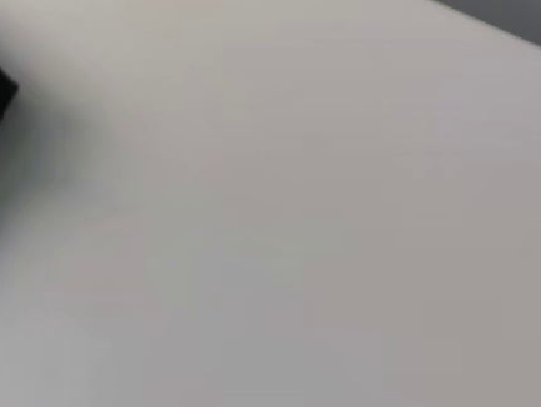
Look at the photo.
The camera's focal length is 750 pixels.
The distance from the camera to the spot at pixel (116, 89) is 15.3 in.
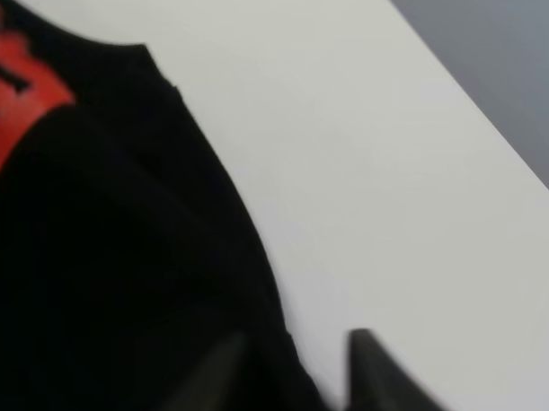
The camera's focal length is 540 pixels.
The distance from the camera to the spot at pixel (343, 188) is 10.2 in.
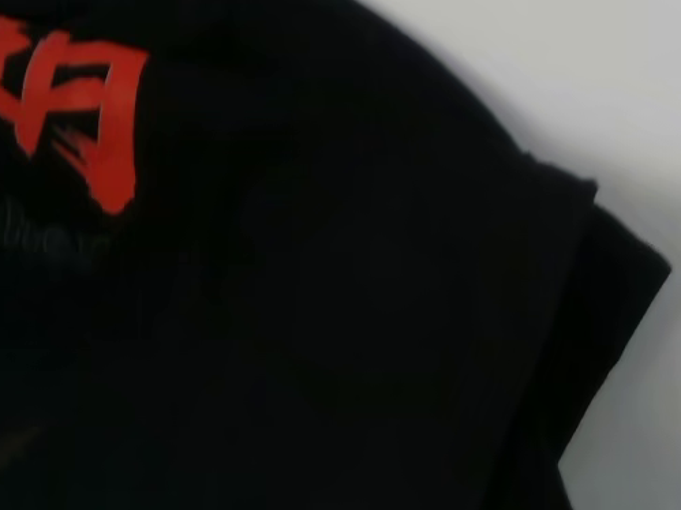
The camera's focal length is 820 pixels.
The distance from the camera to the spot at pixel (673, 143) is 8.8 in.
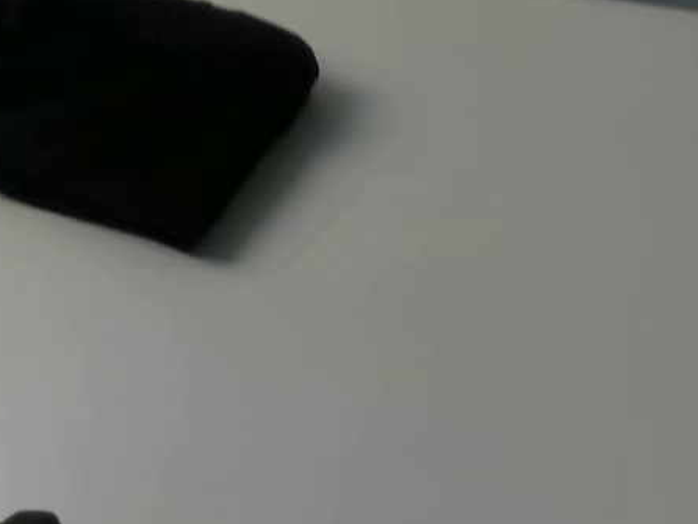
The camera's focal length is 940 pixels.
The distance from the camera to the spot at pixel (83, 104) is 22.1 in.
